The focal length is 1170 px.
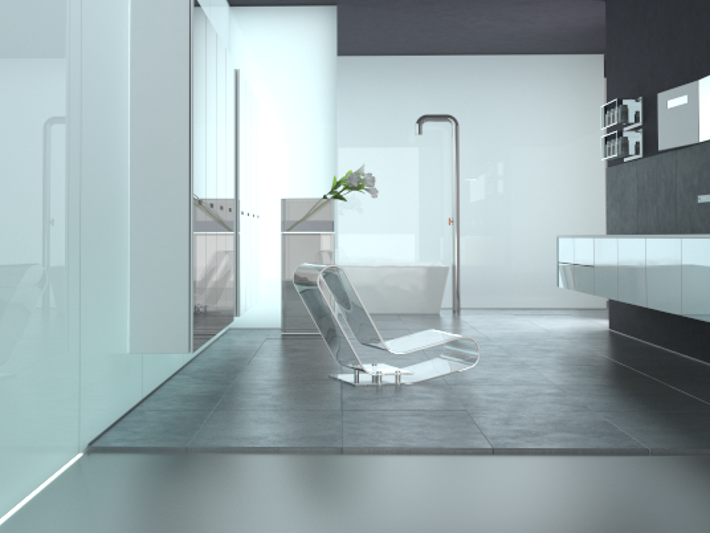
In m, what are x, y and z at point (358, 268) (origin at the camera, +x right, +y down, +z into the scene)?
(0.04, 0.02, 16.33)

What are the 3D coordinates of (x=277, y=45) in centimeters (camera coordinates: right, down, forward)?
(-91, -258, 1359)

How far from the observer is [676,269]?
8308 mm

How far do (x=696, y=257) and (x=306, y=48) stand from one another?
6871 millimetres

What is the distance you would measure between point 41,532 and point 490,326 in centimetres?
1014

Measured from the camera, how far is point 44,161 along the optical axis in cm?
509

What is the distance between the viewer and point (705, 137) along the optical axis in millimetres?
9898

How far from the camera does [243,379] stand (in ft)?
29.0

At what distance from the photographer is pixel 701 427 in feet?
22.2

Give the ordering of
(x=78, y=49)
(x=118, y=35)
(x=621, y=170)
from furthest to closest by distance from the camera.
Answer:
(x=621, y=170), (x=118, y=35), (x=78, y=49)

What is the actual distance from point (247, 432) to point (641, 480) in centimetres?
216

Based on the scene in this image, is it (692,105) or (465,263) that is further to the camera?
(465,263)

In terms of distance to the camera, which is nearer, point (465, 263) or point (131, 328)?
point (131, 328)

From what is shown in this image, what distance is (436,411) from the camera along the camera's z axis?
7293mm

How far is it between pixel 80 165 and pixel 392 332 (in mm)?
7802

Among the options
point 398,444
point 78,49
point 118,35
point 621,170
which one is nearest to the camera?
point 78,49

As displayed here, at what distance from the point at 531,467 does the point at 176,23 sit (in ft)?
11.3

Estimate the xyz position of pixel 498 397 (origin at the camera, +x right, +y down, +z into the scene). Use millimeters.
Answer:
(955, 866, 7966)

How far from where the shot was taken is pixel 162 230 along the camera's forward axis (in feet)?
23.5

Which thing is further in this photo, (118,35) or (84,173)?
(118,35)

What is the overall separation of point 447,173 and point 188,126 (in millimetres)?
10614

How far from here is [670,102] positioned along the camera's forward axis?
10676 mm

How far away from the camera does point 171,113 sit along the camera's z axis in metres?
7.16
